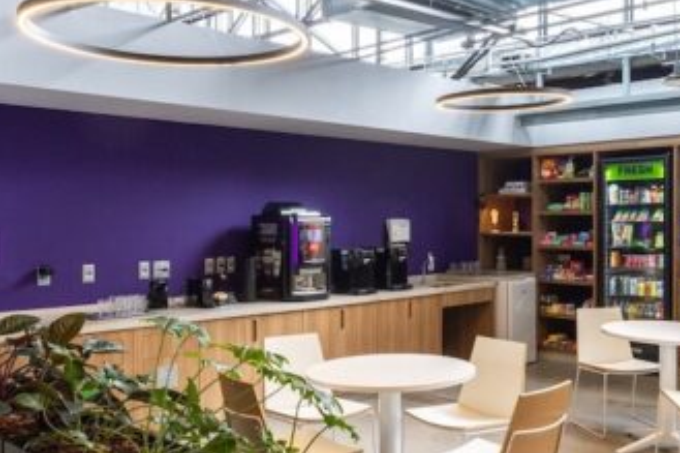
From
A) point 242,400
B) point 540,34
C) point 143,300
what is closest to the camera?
point 242,400

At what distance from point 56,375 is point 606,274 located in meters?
6.51

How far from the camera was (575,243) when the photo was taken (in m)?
8.70

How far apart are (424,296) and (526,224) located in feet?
7.81

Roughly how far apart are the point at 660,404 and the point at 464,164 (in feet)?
15.3

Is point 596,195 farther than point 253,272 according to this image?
Yes

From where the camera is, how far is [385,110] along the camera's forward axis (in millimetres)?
7293

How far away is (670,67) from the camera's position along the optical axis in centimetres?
775

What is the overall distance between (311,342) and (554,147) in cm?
489

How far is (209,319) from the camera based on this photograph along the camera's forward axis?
19.6 ft

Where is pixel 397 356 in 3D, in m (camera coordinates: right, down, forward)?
(0.35, 0.78, 4.58)

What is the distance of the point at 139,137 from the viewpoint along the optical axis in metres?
6.54

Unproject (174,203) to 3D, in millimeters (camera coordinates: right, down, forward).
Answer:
(-1449, -200, 6743)

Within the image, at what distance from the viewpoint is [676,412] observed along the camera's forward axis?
535 centimetres

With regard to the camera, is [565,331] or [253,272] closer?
[253,272]

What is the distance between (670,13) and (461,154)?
10.3ft

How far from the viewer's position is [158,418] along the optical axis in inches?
116

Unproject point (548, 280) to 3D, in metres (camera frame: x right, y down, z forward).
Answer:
(2.48, 0.64, 8.95)

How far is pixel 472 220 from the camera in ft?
31.4

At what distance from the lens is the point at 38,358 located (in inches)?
139

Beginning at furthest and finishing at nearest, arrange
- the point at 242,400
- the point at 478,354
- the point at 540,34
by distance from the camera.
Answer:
1. the point at 540,34
2. the point at 478,354
3. the point at 242,400

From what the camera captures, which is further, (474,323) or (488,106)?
(474,323)

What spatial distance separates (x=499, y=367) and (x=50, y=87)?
3.51m
